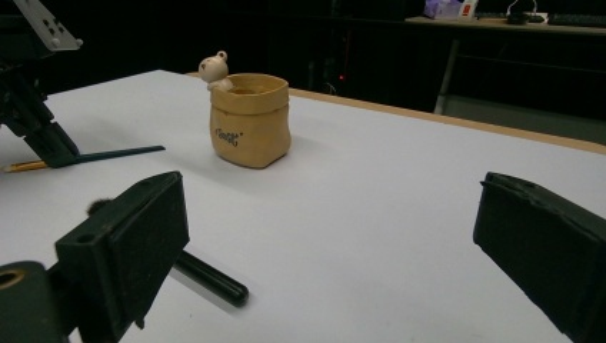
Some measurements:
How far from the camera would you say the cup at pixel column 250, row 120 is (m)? 0.285 m.
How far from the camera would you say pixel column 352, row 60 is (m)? 2.004 m.
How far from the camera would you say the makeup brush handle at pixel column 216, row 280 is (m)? 0.179 m.
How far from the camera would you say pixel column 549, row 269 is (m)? 0.069 m.
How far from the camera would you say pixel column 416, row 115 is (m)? 0.483 m.
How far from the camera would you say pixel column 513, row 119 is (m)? 1.423 m.
